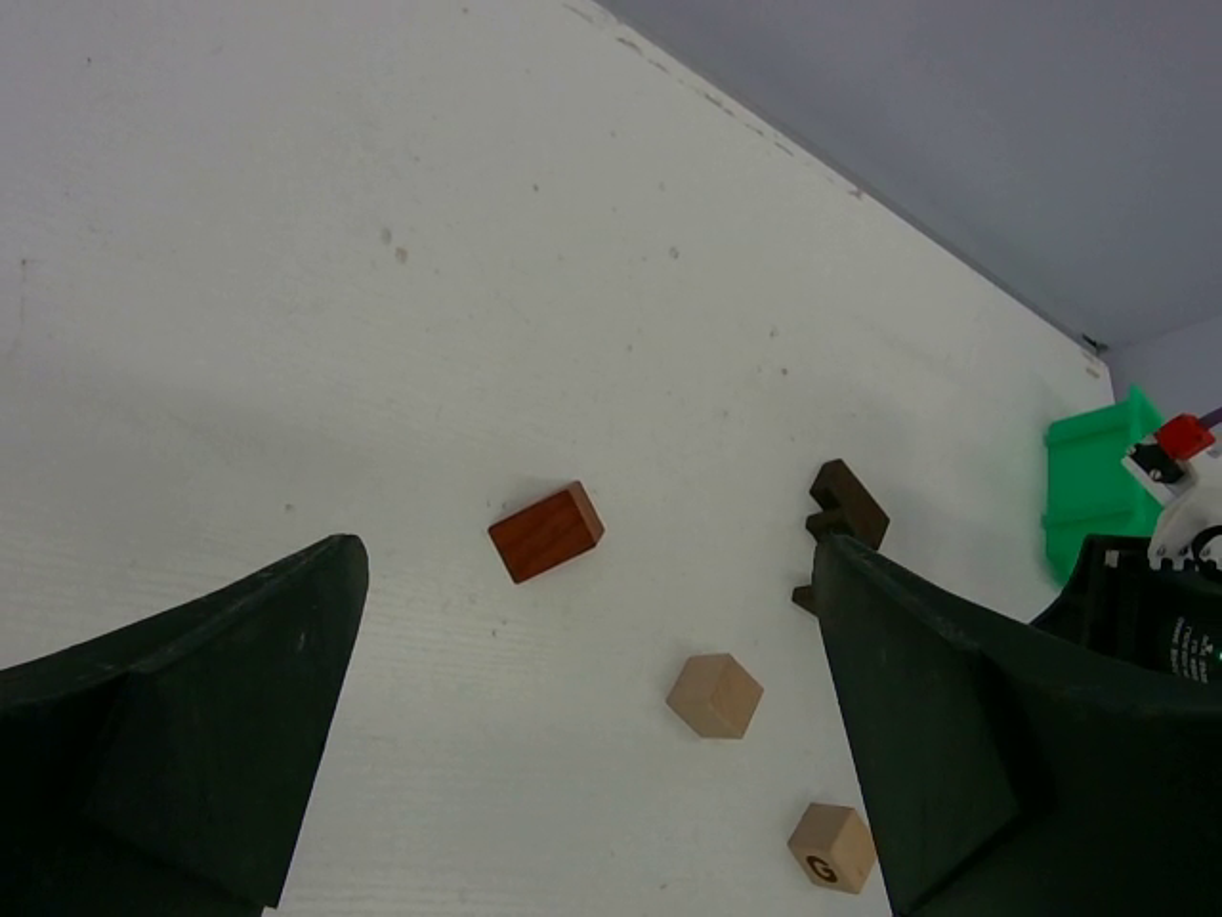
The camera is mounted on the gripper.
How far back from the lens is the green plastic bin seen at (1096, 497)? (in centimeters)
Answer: 65.3cm.
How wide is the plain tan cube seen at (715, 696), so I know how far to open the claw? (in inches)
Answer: 1.7in.
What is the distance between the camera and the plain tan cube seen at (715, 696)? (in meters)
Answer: 0.361m.
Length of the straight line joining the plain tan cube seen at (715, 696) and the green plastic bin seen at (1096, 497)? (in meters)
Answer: 0.483m.
